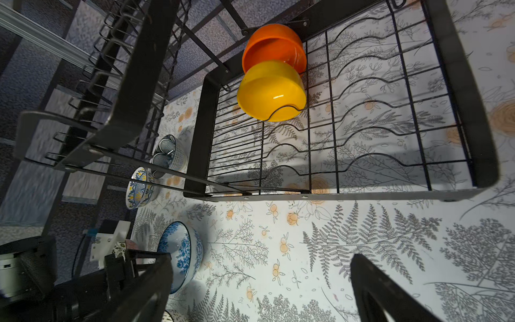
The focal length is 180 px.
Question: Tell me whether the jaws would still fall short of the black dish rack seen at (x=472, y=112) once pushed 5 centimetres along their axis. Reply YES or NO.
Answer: YES.

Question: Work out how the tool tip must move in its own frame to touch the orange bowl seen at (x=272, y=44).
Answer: Move the gripper 2.0 centimetres right, 11.9 centimetres up and 31.1 centimetres forward.

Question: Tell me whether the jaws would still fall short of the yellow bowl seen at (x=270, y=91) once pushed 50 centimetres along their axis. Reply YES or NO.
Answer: NO.

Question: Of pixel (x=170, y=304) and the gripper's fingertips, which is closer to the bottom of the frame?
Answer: Pixel (x=170, y=304) is closer to the bottom edge than the gripper's fingertips.

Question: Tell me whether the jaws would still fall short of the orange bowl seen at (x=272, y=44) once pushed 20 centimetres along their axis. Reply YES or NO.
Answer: YES.

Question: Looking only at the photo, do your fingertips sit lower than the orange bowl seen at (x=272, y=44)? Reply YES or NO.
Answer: YES.

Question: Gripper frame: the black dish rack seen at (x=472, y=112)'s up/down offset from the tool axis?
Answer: Offset is 5.2 centimetres up.

